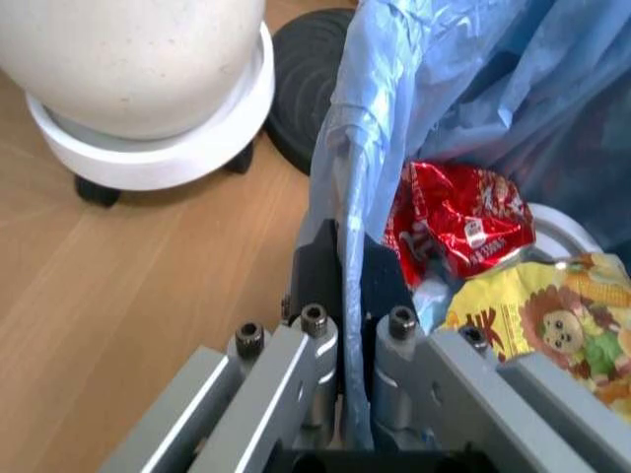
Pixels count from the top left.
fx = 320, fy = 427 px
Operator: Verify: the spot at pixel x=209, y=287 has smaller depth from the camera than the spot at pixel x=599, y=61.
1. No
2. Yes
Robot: 1
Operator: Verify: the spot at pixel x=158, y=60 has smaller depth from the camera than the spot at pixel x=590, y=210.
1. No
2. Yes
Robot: 1
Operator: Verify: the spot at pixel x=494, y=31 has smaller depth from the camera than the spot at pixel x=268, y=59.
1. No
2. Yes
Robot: 2
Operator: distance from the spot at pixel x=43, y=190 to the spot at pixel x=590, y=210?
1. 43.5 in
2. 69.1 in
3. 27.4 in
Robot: 3
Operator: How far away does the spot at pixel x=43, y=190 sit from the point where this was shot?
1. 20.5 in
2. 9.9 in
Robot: 1
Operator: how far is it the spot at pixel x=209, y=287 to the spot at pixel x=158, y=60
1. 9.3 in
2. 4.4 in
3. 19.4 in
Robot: 1
